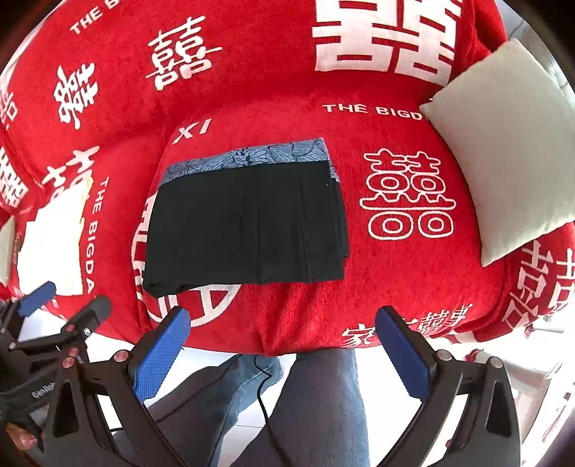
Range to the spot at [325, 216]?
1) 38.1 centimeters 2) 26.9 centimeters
2)

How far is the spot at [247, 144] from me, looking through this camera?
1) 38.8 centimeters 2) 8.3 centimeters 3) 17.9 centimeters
1)

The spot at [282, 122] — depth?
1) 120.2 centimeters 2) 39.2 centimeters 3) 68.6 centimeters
2)

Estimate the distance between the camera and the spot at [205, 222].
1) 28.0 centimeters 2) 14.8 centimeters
1)

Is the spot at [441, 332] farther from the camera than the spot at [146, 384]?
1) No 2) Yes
2)

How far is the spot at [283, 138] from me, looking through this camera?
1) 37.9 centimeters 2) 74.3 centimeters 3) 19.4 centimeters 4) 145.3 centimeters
1)

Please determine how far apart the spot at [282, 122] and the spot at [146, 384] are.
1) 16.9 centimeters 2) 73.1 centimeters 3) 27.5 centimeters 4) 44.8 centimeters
4)

